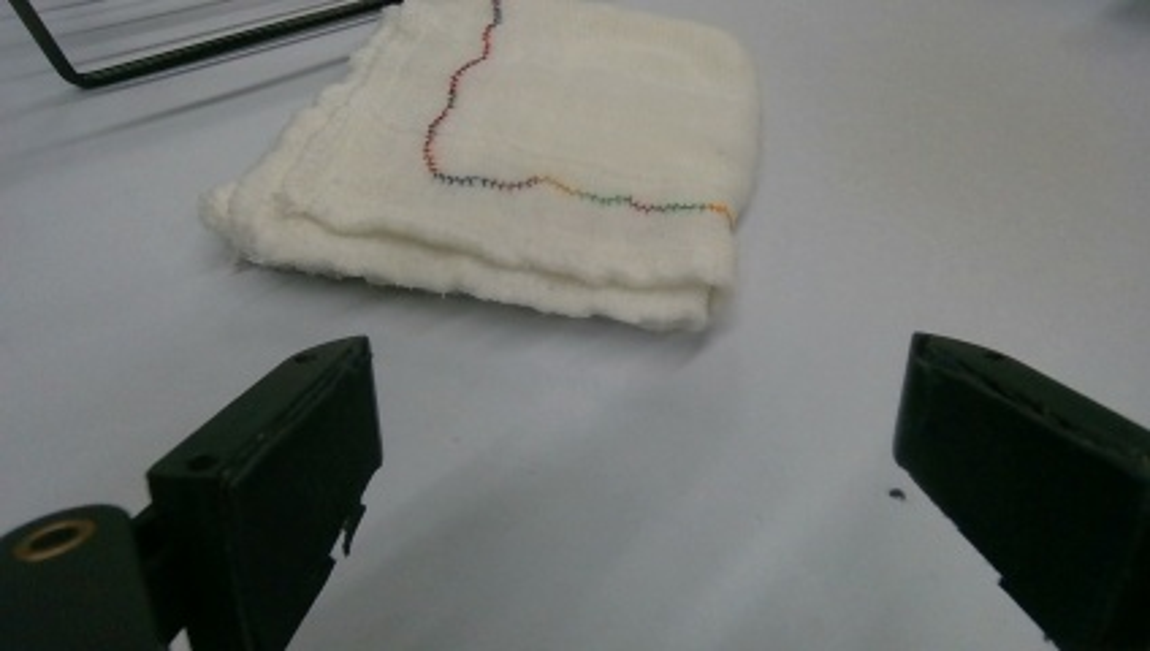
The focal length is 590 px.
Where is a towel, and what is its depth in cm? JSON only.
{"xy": [516, 169], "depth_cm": 16.6}
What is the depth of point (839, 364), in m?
0.160
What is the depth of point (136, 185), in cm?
16.4
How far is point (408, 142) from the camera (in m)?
0.170
